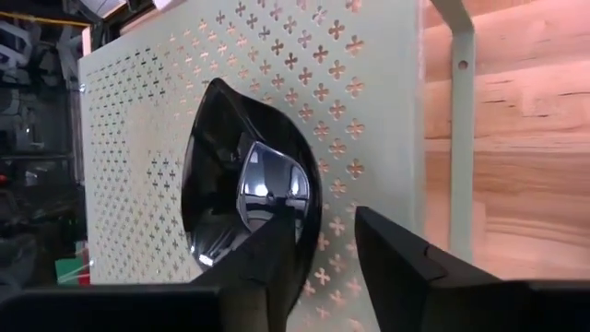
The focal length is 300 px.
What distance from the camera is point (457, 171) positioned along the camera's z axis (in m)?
0.232

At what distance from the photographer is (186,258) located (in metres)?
0.197

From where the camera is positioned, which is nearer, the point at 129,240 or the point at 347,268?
the point at 347,268

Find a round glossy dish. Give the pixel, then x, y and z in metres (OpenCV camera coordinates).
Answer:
[249, 198], at (-0.019, 0.012, 0.112)

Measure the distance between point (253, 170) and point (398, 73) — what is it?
0.063 metres

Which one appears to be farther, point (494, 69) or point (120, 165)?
point (120, 165)

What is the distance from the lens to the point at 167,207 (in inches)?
8.20

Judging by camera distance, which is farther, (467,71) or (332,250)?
(467,71)

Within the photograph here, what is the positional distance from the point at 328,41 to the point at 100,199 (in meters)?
0.264

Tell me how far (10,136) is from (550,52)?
3270 mm

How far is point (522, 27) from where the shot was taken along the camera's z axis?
0.669 ft

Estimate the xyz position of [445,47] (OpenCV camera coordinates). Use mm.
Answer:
(115, -94, 234)

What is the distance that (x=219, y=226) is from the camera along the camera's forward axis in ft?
0.401

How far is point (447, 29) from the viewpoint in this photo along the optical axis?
0.763ft

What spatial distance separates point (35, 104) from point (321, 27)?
10.253 ft

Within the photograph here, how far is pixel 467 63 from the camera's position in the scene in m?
0.226

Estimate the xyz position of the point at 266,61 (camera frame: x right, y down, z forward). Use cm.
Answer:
(-1.6, -5.1, 14.4)

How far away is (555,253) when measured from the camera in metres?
0.198
